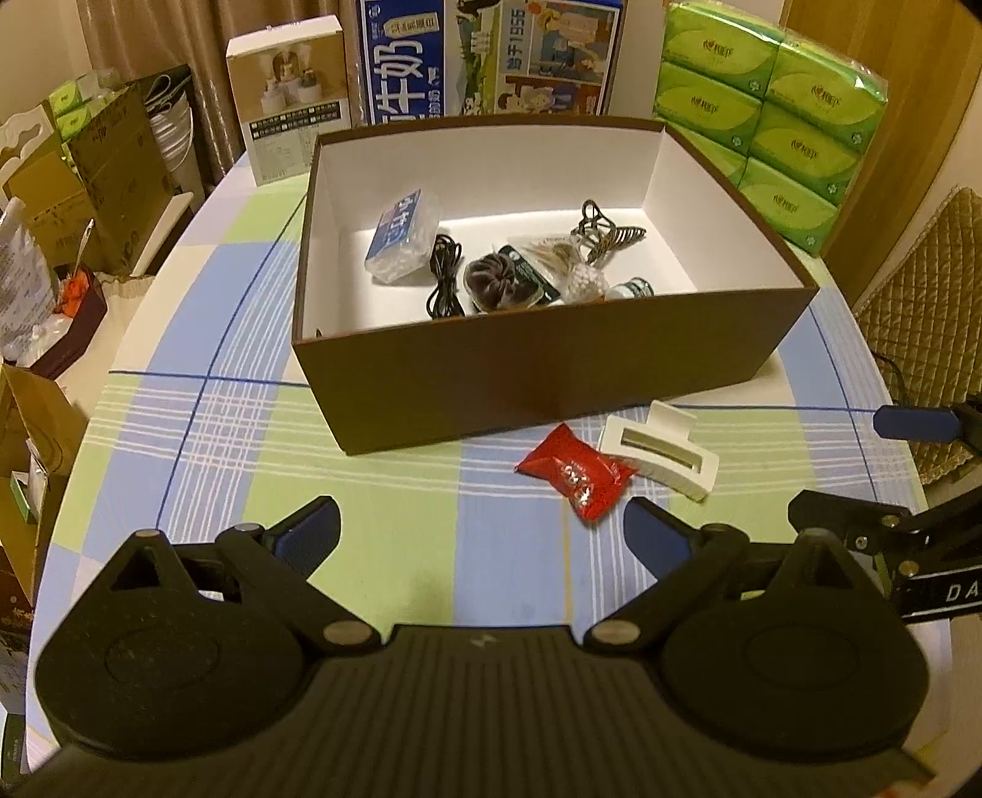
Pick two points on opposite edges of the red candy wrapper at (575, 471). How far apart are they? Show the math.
True size ≈ 6.4 cm
Endpoints: (539, 444), (616, 503)
Size in pixels = √((616 - 539)² + (503 - 444)²) = 97 px
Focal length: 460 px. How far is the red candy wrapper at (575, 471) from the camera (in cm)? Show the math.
Distance from the camera = focal length · true size / size in pixels = 460 · 6.4 / 97 = 30.4 cm
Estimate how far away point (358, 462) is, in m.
0.307
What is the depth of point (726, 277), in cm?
36.5
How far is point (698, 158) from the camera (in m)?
0.358
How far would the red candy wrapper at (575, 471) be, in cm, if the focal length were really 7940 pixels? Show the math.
Distance from the camera = focal length · true size / size in pixels = 7940 · 6.4 / 97 = 523.9 cm
